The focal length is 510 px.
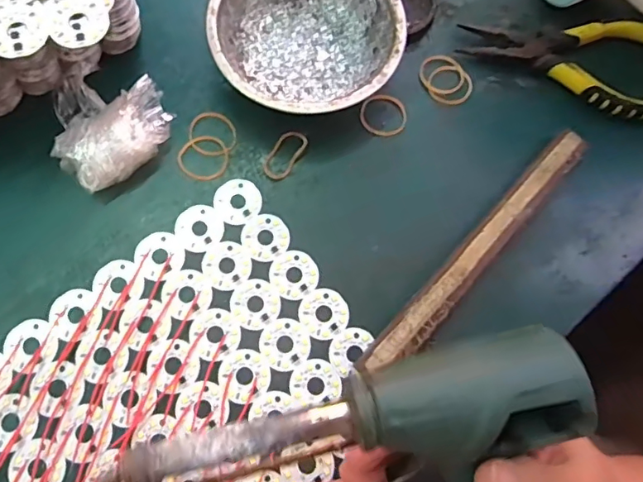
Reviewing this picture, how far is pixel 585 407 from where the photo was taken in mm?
193

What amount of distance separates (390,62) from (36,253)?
0.849 feet

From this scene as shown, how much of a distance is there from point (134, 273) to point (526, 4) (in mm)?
350

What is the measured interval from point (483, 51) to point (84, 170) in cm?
28.8

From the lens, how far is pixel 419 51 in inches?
14.65

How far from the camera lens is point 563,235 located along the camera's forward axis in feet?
1.147

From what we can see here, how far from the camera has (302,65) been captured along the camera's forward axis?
1.167 feet

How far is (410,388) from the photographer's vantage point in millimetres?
187

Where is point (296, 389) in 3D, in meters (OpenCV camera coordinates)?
(-0.016, 0.090, 0.312)

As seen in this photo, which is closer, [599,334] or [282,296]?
[282,296]

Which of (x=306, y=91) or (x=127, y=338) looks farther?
(x=306, y=91)

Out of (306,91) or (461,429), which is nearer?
(461,429)

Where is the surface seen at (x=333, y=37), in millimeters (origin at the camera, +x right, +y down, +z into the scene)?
(8, -148, 363)

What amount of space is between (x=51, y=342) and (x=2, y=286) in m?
0.049

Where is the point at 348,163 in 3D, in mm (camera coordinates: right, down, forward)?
(18, -54, 349)

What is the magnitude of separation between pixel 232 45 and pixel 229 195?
104 millimetres

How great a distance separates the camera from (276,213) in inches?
13.22

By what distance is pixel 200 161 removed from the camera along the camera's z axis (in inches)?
13.31

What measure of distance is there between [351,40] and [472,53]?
3.52 inches

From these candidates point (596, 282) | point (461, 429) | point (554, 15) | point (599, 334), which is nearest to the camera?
point (461, 429)

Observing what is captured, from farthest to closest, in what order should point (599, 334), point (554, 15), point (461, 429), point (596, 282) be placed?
point (599, 334) > point (554, 15) > point (596, 282) > point (461, 429)

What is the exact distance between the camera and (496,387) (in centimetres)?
18.9

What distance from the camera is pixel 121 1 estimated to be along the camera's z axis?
0.309 meters
